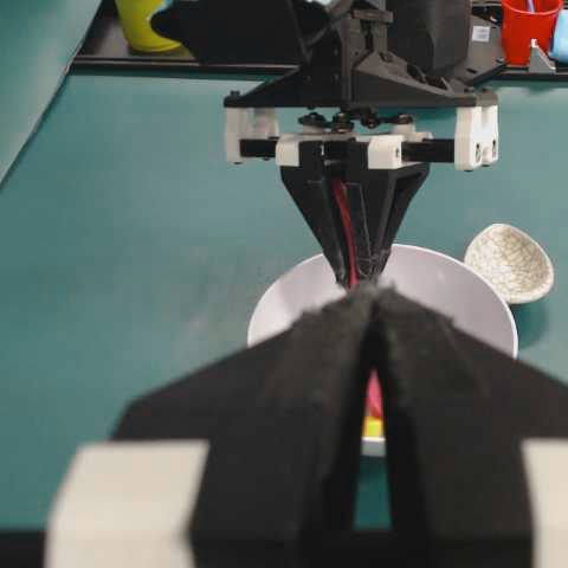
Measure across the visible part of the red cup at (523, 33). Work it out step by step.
Actual size: about 5.2 cm
Endpoints: (502, 33), (553, 33)
Size in pixels = 553 - 502 = 51 px
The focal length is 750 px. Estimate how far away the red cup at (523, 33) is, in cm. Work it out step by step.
Depth = focal length * actual size / size in pixels = 750 * 5.2 / 51 = 76.5 cm
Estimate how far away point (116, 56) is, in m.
0.759
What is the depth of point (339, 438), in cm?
7.0
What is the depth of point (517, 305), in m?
0.515
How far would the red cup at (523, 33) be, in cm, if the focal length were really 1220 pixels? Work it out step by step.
Depth = focal length * actual size / size in pixels = 1220 * 5.2 / 51 = 124.4 cm
